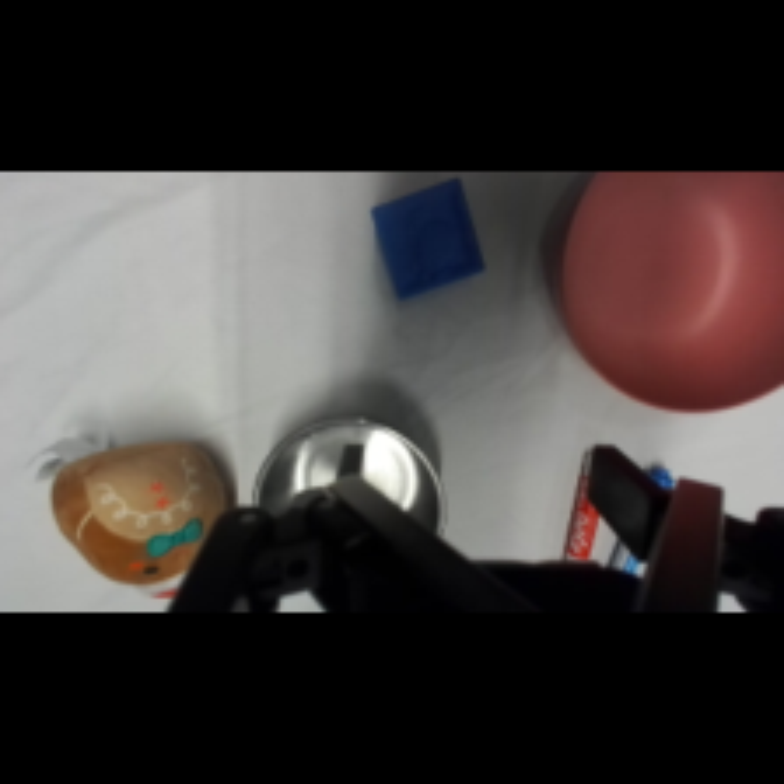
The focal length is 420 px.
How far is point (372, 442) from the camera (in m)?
0.33
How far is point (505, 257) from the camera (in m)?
0.30
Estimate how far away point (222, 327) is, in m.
0.32
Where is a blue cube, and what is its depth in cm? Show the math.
Location: (428, 236)
Edges: (384, 254), (470, 224)
Apparent span = √((470 - 384)² + (254 - 224)²) = 91 px
Actual span ≈ 5.4 cm
Distance from the camera = focal length × actual span / apparent span = 420 × 5.4 / 91 = 24.9 cm
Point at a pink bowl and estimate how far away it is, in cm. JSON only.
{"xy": [680, 288], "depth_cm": 30.2}
